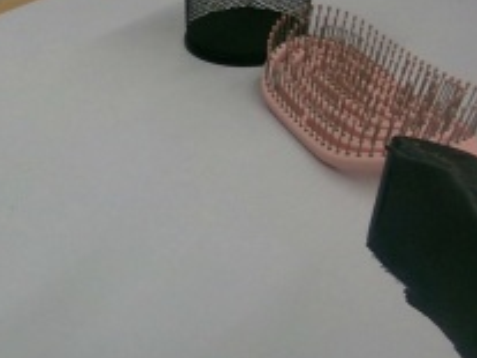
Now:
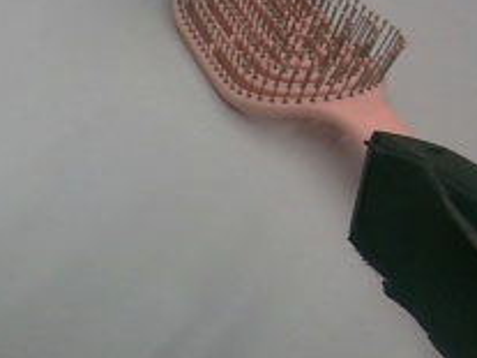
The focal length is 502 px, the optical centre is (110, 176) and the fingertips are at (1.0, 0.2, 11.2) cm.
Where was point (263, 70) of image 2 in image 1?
[356, 131]
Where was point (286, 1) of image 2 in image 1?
[367, 73]
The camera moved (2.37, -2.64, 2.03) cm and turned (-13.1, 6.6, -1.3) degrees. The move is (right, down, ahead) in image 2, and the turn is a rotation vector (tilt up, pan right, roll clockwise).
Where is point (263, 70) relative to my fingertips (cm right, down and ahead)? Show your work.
Match in image 1: (356, 131)
Lens distortion: small
With the camera's turn undone = (356, 131) rotated by (13.1, -6.6, 1.3) degrees = (299, 21)
Shift in y = 21 - 70 = -49 px
Pixels from centre = 21 - 176 = -155 px
Depth = (focal length × move down - pixels from centre × move ahead) / shift = (502 × (-2.64) - (-155) × 2.03) / (-49) = (-1325.28 - (-314.65)) / (-49) = -1010.63 / (-49) = 20.6 cm
Right of the camera = (x - centre x) × depth / focal length = (263 - 110) × 20.6 / 502 = 6.3 cm
Down from the camera = (y - centre y) × depth / focal length = (70 - 176) × 20.6 / 502 = -4.3 cm
Offset = (right, down, depth) - fingertips = (6.3, -4.3, 20.6) - (1.0, 0.2, 11.2) = (5.3, -4.5, 9.4) cm
If I closed now, would that point be between the fingertips? no
